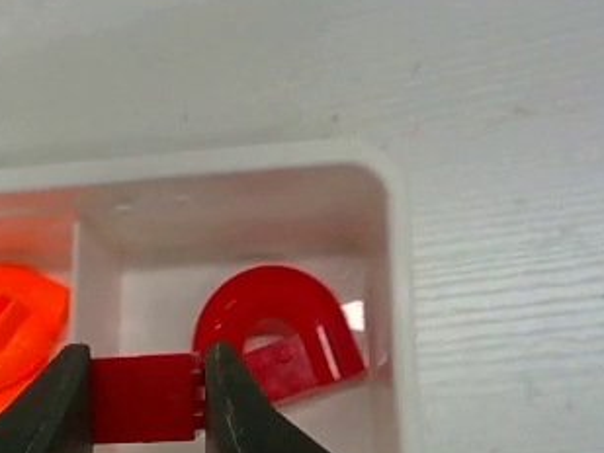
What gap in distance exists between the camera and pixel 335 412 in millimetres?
229

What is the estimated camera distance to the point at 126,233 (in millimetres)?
228

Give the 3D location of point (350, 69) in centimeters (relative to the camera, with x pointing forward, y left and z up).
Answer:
(26.3, -1.5, 5.2)

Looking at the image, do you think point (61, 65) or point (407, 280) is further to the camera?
point (61, 65)

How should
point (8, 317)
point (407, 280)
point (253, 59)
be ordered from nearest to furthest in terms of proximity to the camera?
1. point (407, 280)
2. point (8, 317)
3. point (253, 59)

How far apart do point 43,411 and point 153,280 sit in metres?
0.146

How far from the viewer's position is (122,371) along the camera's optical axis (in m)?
0.138

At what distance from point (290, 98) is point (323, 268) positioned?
61 millimetres

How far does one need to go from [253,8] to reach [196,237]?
91 millimetres

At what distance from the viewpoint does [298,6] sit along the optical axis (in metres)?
0.272

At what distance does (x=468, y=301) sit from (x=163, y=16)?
14.5cm

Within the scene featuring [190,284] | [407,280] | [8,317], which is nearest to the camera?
[407,280]

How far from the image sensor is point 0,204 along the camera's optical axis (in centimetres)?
20.6

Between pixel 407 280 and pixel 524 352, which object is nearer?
pixel 407 280

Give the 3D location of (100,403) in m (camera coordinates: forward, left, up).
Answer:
(0.137, 0.037, -0.032)

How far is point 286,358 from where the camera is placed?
216mm

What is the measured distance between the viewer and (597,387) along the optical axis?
0.228 metres

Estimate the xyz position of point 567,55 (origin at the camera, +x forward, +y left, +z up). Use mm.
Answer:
(256, -81, 52)

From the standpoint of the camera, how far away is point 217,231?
0.228m

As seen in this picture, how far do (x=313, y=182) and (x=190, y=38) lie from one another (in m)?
0.103

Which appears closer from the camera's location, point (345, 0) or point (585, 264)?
point (585, 264)

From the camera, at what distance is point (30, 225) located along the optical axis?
0.729ft

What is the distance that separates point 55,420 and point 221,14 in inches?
8.03
